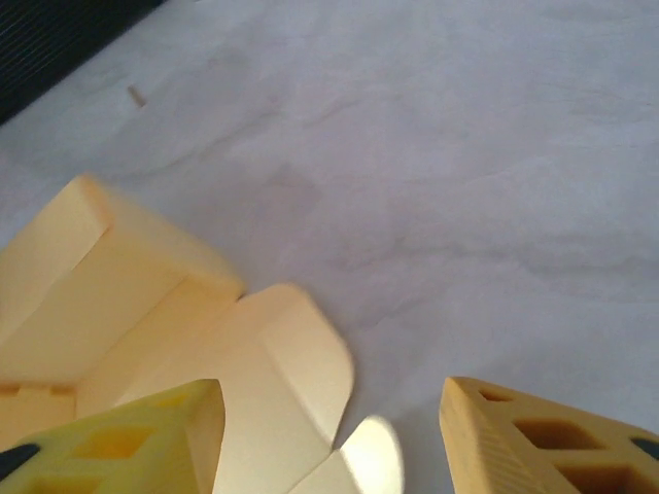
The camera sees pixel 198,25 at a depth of 37 centimeters.
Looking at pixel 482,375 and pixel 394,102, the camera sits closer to pixel 482,375.
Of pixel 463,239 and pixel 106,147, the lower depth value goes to pixel 463,239.
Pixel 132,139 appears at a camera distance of 35 centimeters.
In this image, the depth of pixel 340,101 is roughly 27 centimeters.
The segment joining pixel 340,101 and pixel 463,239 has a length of 13 centimeters.
